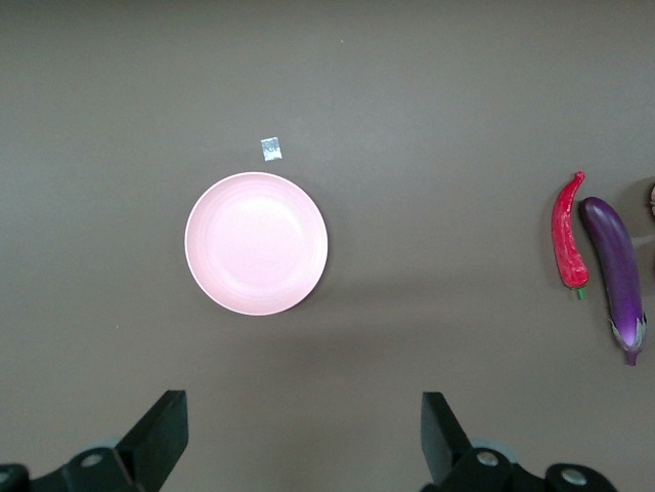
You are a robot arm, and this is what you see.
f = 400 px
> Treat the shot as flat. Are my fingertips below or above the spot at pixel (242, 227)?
below
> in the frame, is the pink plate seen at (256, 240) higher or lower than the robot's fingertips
higher
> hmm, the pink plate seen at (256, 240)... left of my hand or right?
left
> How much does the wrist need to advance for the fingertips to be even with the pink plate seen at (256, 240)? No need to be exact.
40 cm
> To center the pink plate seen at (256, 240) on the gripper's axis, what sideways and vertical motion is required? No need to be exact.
left: 10 cm, then up: 4 cm
